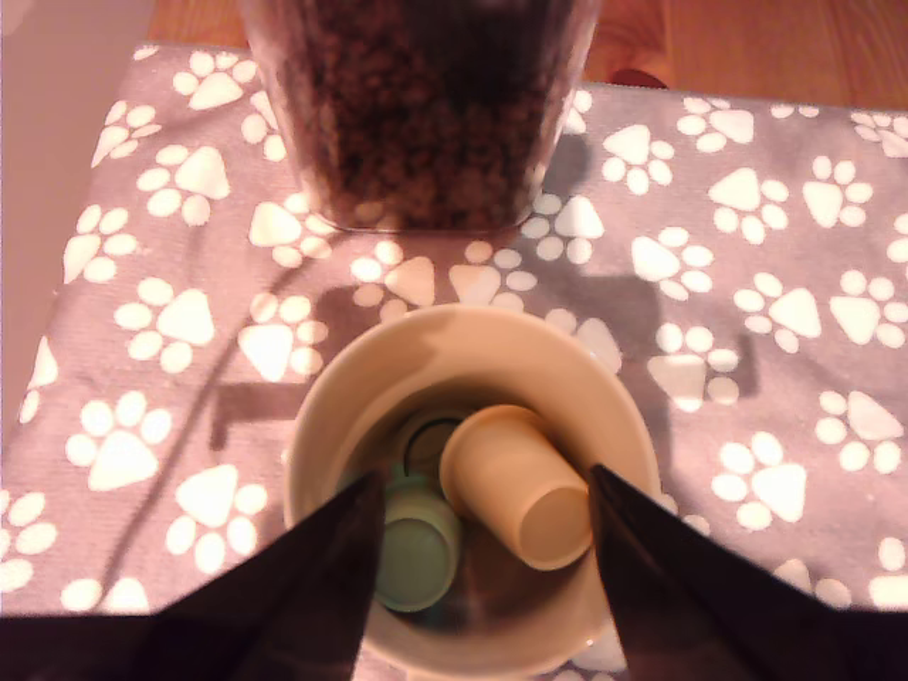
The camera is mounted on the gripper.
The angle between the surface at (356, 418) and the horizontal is 84°.
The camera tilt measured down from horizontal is 69°.
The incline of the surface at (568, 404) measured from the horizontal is 80°.
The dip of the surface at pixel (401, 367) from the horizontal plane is 84°.
